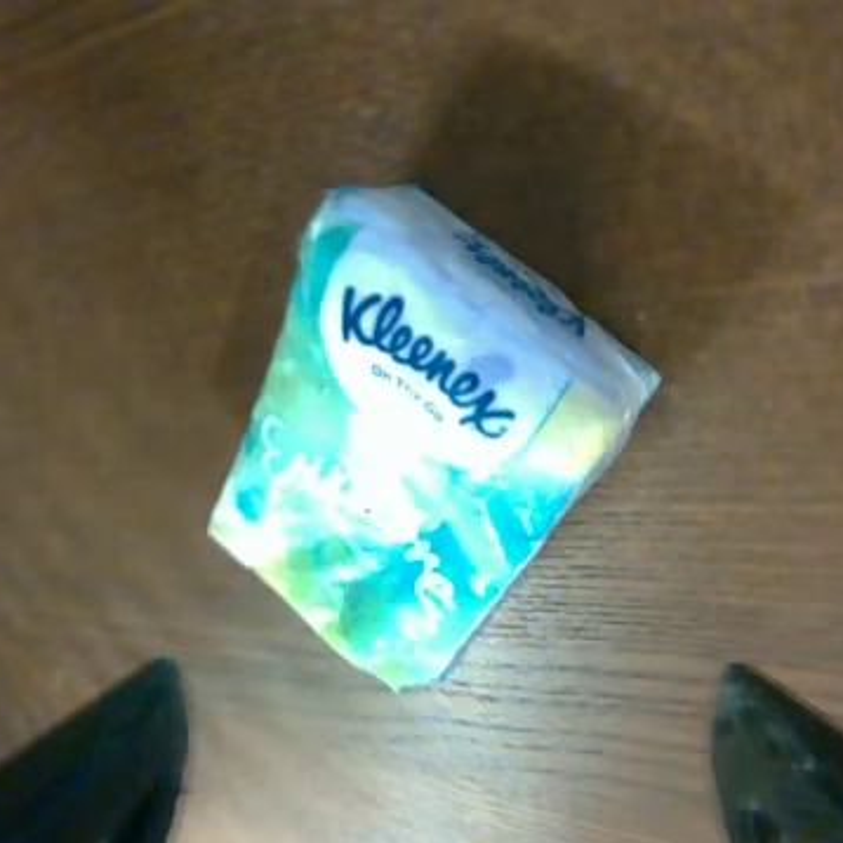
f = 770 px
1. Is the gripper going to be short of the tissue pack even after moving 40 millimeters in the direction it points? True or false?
false
